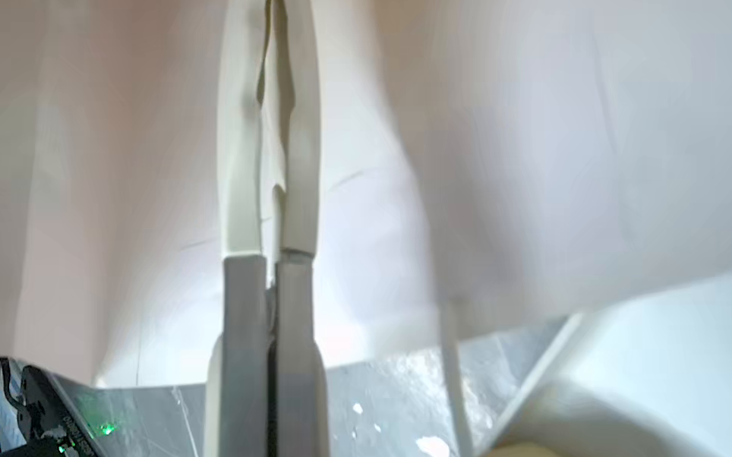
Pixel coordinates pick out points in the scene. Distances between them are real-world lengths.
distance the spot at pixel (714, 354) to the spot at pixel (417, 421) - 10cm
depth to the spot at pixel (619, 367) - 17cm
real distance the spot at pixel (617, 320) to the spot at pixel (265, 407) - 13cm
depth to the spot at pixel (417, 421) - 21cm
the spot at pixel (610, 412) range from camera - 17cm
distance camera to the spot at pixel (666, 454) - 17cm
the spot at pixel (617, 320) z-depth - 17cm
